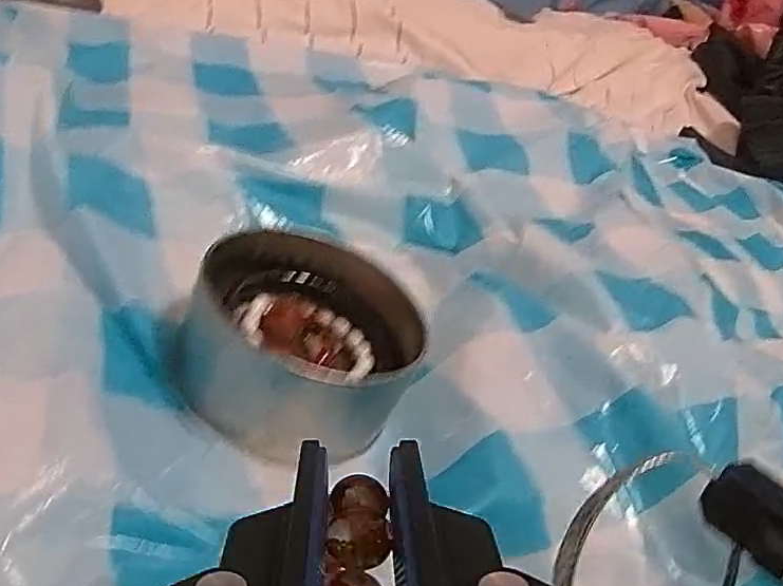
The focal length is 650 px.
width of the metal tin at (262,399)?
89 mm
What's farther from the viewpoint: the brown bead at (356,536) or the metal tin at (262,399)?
the metal tin
